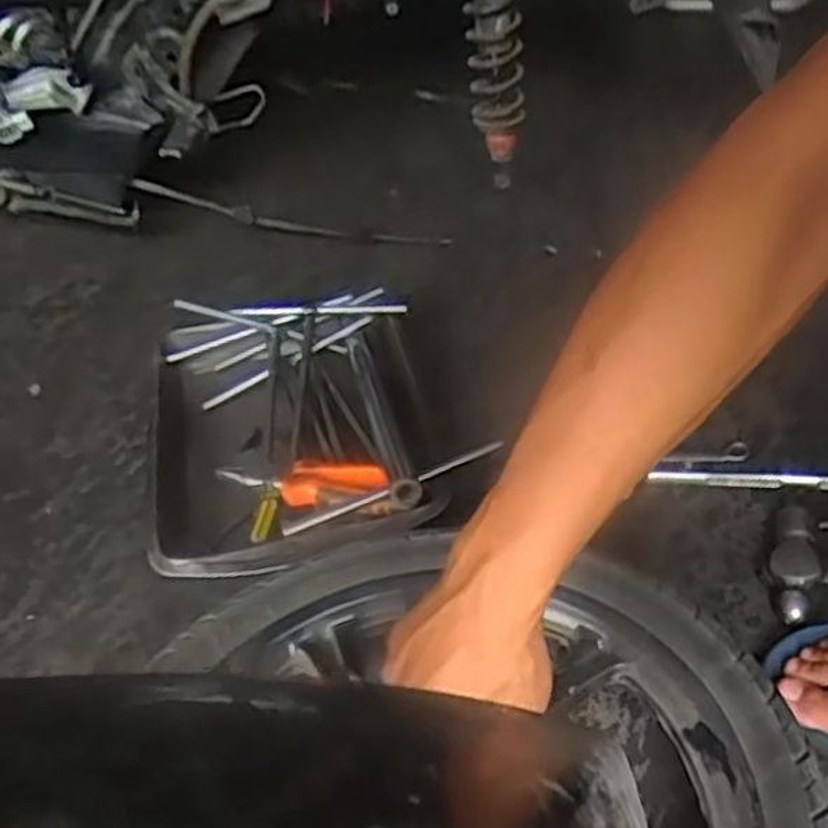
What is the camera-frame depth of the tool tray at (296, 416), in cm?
79.8
